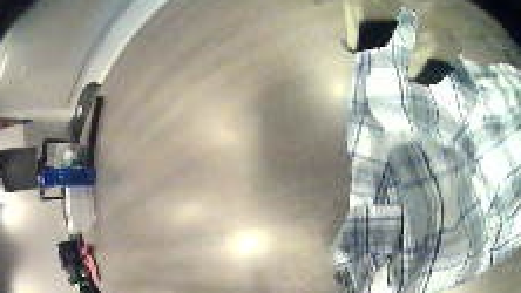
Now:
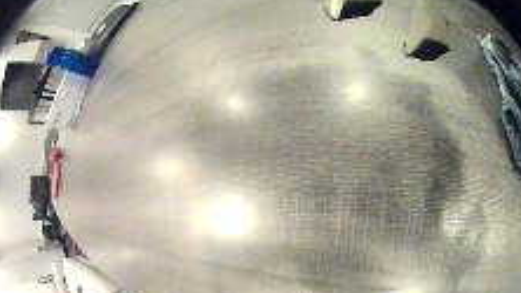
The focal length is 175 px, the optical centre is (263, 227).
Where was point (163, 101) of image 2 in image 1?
[170, 257]
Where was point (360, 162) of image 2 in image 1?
out of view
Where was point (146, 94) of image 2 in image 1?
[154, 244]
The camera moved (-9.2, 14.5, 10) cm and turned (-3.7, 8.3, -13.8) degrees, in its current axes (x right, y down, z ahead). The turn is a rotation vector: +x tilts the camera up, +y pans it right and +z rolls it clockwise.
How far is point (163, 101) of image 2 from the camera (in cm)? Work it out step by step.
Same point in image 1: (170, 257)
Lens distortion: too large to triangulate
Depth: about 16.8 cm
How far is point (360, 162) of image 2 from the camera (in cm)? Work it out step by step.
Same point in image 1: out of view, so can't triangulate
Depth: about 11.2 cm
